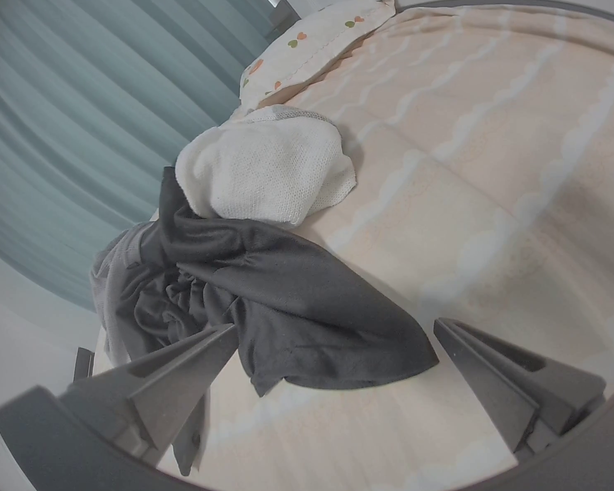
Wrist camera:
depth check: the surface at (424, 88) beyond the surface at (294, 317)?
Yes.

quick check: the surface at (322, 121) or the surface at (453, 209) closer to cam? Reply in plain English.
Going with the surface at (453, 209).

What's the range from the camera to the surface at (385, 157), in cm? Round it. Reply in plain English.
I'd estimate 16 cm.

Which is farther out, the surface at (331, 225) or the surface at (477, 361)? Reply in plain English.
Probably the surface at (331, 225).

